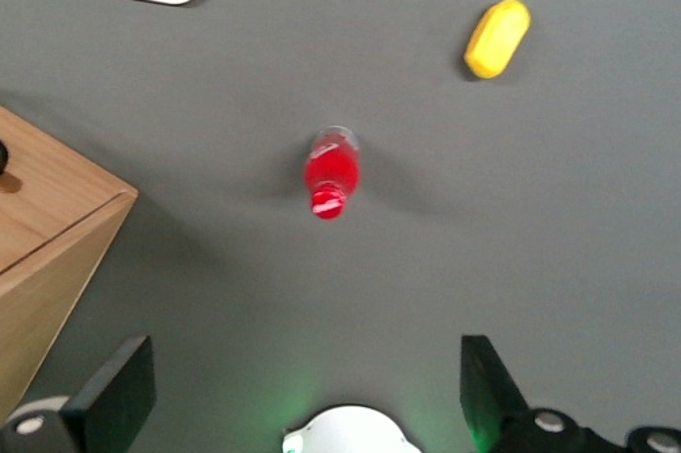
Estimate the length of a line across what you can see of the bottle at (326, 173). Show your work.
Real size: about 5.1 cm
Edge pixels: (305, 173), (359, 173)
Apparent size = 359 - 305 = 54 px
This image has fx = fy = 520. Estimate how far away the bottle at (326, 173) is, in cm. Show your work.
Depth = focal length * real size / apparent size = 520 * 5.1 / 54 = 49.1 cm
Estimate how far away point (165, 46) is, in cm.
56.6
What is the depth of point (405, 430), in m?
0.70
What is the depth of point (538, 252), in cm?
61.9
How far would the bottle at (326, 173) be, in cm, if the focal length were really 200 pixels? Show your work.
Depth = focal length * real size / apparent size = 200 * 5.1 / 54 = 18.9 cm
